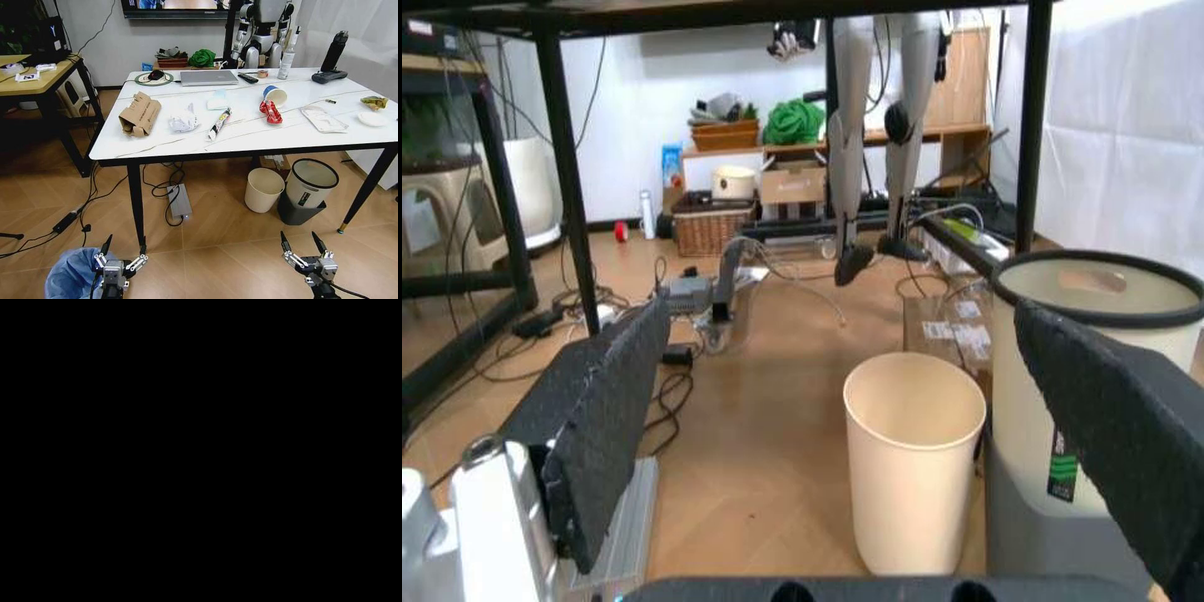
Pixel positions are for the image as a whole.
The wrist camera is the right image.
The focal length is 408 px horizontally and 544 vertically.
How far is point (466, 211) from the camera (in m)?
1.851
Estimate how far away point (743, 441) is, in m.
1.017
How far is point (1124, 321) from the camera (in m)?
0.410
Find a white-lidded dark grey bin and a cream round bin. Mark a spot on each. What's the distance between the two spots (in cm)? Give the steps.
White-lidded dark grey bin: pixel (1028, 414), depth ≈ 49.4 cm
Cream round bin: pixel (915, 458), depth ≈ 56.8 cm
Gap across the image ≈ 13.4 cm
Depth gap = 56.8 - 49.4 = 7.4 cm
Total distance = √(gap across the image² + depth gap²) = √(13.4² + 7.4²) = 15.3 cm
